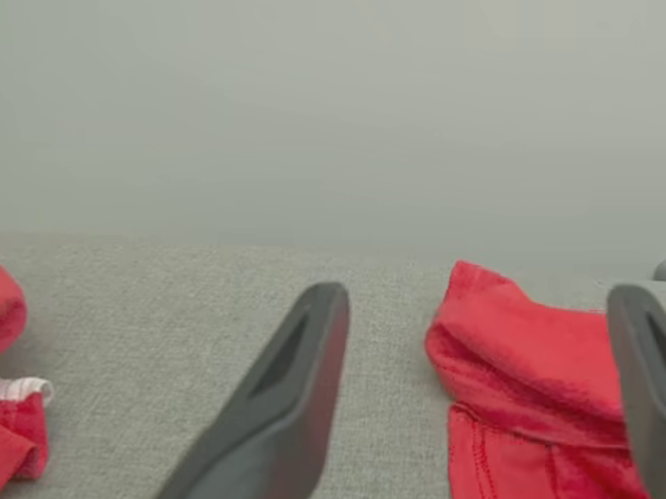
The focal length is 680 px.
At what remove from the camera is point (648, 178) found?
25.95 inches

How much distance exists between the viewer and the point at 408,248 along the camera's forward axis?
75.3cm

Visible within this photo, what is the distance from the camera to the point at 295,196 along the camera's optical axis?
29.85 inches

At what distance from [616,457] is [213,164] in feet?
1.940

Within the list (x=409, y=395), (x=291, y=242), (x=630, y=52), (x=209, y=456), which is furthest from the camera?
(x=291, y=242)

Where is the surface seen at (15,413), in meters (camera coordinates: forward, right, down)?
(0.294, -0.119, 0.063)

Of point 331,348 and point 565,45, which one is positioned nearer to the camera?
point 331,348

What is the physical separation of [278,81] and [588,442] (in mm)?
535

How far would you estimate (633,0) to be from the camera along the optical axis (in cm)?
59.1

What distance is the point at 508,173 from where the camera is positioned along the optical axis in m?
0.690

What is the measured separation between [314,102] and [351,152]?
0.061 m

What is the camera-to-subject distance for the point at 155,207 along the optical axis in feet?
2.636

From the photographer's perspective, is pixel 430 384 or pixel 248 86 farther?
pixel 248 86

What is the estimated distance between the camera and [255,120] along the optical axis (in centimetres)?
73.1

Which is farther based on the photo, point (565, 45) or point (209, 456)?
point (565, 45)

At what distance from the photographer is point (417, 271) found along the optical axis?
0.421 meters

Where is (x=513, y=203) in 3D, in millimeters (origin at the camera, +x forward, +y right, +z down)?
(704, 188, -49)

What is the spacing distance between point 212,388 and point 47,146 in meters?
0.560

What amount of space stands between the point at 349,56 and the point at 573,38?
216 mm

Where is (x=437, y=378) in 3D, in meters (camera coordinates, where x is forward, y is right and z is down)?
(0.319, 0.048, 0.061)

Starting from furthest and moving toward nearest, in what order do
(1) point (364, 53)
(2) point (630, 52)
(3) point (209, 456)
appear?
(1) point (364, 53) > (2) point (630, 52) > (3) point (209, 456)

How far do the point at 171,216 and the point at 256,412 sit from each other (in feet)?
2.438

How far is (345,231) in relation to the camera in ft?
2.501
